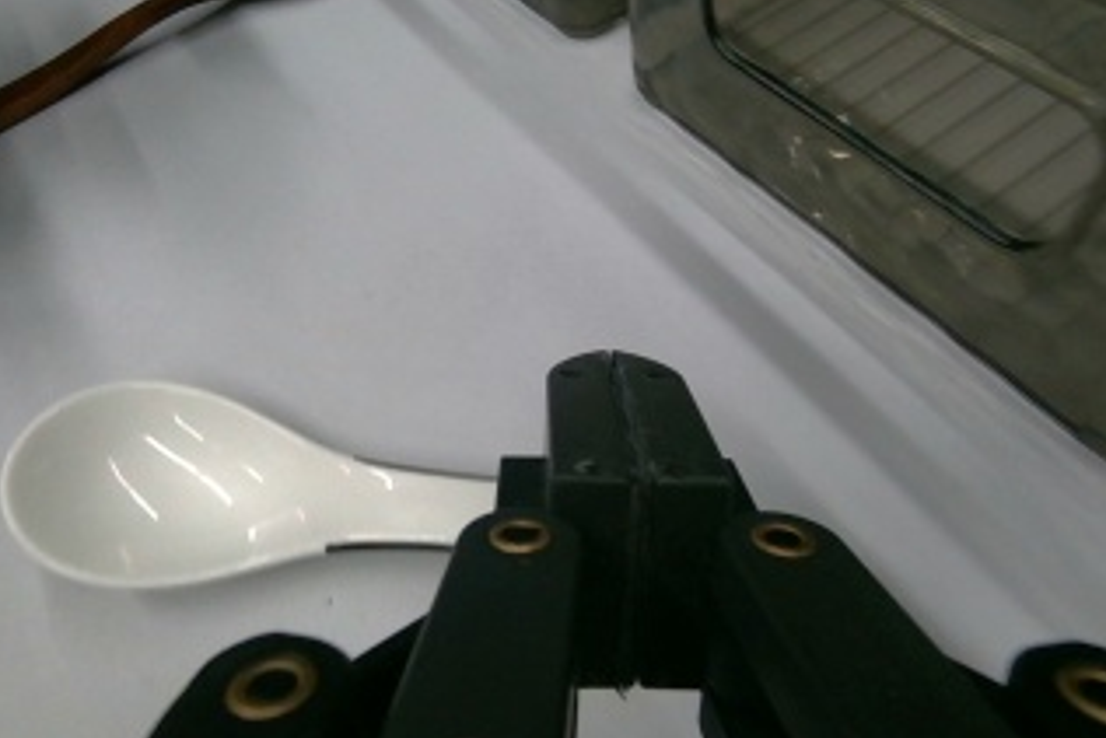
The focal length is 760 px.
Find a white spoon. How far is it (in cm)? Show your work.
Position in the image: (169, 491)
Opposite edges: (246, 410), (246, 571)
Size in the image = 571 − 410 = 161 px
True size ≈ 3.2 cm
Distance = focal length × true size / size in the image = 760 × 3.2 / 161 = 15.1 cm
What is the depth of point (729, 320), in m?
0.164
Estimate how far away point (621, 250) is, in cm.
17.9
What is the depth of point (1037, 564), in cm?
12.8
